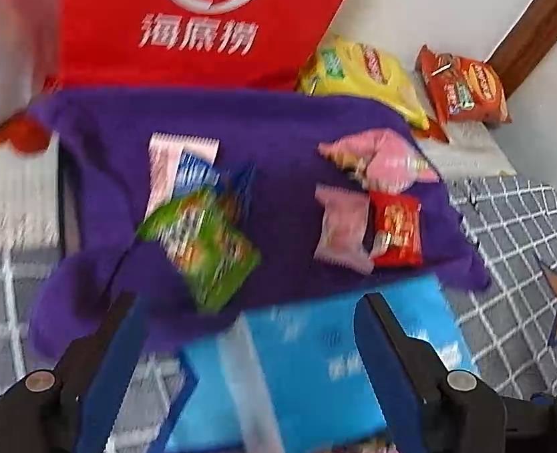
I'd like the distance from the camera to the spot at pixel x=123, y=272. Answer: 10.2 inches
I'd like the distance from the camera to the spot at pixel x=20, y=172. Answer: 10.8 inches
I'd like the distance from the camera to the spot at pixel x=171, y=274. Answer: 10.7 inches
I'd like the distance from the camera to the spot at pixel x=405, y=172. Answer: 14.0 inches
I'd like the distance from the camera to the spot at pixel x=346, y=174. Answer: 15.3 inches
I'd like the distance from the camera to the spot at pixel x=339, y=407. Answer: 8.3 inches
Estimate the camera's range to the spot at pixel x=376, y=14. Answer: 18.8 inches
